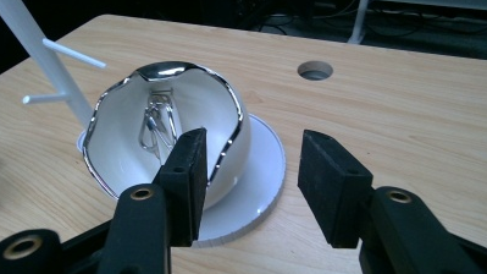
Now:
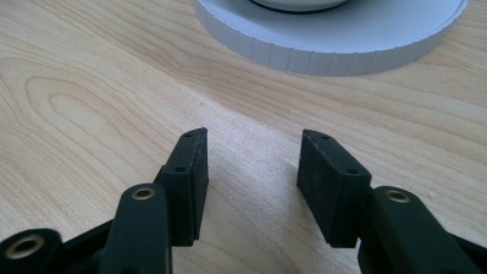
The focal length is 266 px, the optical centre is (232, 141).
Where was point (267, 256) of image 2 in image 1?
out of view
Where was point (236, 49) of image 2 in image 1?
hidden
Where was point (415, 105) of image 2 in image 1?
[248, 264]
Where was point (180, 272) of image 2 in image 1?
out of view
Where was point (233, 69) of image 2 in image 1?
hidden
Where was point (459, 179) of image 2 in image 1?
out of view
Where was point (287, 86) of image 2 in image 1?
[178, 258]
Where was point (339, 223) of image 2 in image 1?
on the gripper
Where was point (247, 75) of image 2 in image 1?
hidden
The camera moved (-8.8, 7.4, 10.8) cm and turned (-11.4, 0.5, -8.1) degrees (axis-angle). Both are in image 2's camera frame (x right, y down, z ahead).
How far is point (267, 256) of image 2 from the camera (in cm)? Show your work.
Same point in image 1: out of view, so can't triangulate
Depth ≈ 9.6 cm
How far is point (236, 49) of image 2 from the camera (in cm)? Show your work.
Same point in image 1: hidden, so can't triangulate
Depth ≈ 14.8 cm
